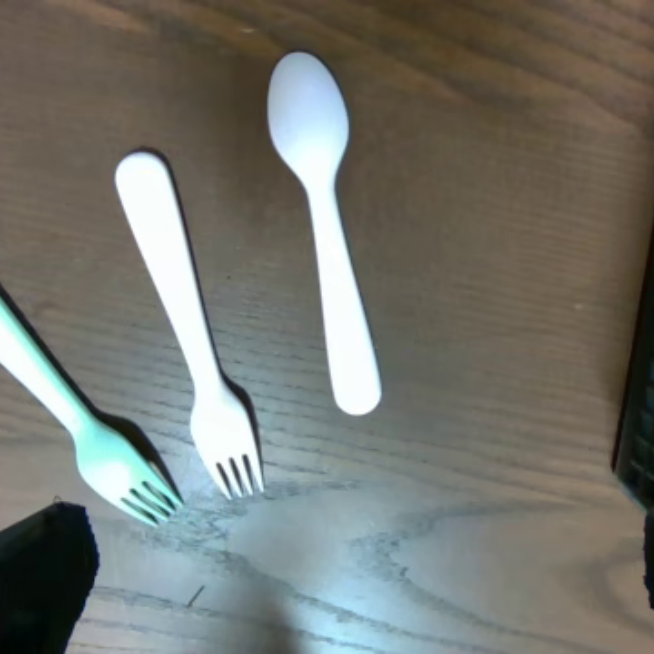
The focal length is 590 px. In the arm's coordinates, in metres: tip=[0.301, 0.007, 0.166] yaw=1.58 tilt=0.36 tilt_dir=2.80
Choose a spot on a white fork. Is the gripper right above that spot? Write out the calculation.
White fork: pixel (220, 420)
Spot straight below the gripper: (309, 355)
Offset right in the picture ≈ -0.040 m
Offset up in the picture ≈ -0.029 m
Picture right, in the arm's axes = (cos(yaw), sin(yaw)) = (cos(1.58), sin(1.58)) = (-0.009, 1.000)
Picture up, in the arm's axes = (-sin(yaw), cos(yaw)) = (-1.000, -0.009)
Move = offset right × picture right + offset up × picture up = -0.040 × (-0.009, 1.000) + (-0.029) × (-1.000, -0.009) = (0.029, -0.040) m
Goal = tip + move = (0.301, 0.007) + (0.029, -0.040) = (0.330, -0.033) m
Distance to move = √(0.029² + (-0.040)²) = 0.049 m
Lined up (within 0.02 m)? 0.049 ≥ 0.02, so no
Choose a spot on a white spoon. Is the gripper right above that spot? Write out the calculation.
White spoon: pixel (306, 102)
Spot straight below the gripper: (309, 355)
Offset right in the picture ≈ -0.002 m
Offset up in the picture ≈ 0.111 m
Picture right, in the arm's axes = (cos(yaw), sin(yaw)) = (cos(1.58), sin(1.58)) = (-0.009, 1.000)
Picture up, in the arm's axes = (-sin(yaw), cos(yaw)) = (-1.000, -0.009)
Move = offset right × picture right + offset up × picture up = -0.002 × (-0.009, 1.000) + 0.111 × (-1.000, -0.009) = (-0.111, -0.003) m
Goal = tip + move = (0.301, 0.007) + (-0.111, -0.003) = (0.190, 0.004) m
Distance to move = √((-0.111)² + (-0.003)²) = 0.111 m
Lined up (within 0.02 m)? 0.111 ≥ 0.02, so no
